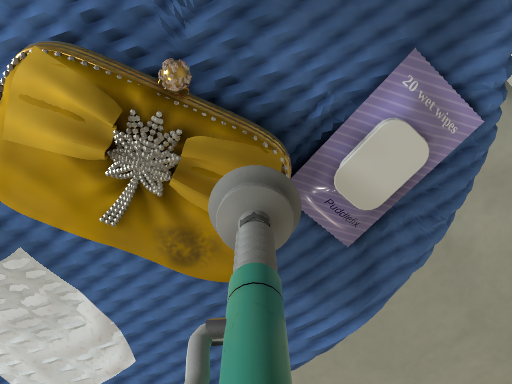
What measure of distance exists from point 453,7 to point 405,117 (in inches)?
3.06

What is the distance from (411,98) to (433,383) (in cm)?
125.9

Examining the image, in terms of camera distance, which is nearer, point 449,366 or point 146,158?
point 146,158

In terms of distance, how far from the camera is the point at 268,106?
0.284 m

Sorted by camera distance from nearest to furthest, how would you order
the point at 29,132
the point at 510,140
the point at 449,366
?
1. the point at 29,132
2. the point at 510,140
3. the point at 449,366

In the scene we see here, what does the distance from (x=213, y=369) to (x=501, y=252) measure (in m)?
0.971

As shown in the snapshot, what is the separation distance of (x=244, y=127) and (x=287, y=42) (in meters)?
0.068

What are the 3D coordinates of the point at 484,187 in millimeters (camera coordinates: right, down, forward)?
(569, -11, 983)

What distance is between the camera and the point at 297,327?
0.362 m

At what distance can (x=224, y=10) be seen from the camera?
25.9 cm

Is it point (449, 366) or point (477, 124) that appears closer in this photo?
point (477, 124)

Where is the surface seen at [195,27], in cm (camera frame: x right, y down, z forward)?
(-4.0, -11.0, 26.4)

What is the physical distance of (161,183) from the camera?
257 mm

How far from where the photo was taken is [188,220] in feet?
0.894

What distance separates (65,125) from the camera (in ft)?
0.789

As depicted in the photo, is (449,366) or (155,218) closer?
(155,218)

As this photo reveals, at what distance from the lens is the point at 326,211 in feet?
0.997

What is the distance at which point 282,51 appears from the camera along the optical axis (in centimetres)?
27.1

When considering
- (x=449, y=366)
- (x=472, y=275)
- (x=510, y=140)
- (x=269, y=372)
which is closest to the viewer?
(x=269, y=372)

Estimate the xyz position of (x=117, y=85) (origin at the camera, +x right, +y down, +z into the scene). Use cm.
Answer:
(-8.4, -6.4, 23.8)

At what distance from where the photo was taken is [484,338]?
1.169 meters

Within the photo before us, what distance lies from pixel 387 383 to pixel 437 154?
3.836 feet

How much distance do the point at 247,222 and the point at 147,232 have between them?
12.9cm
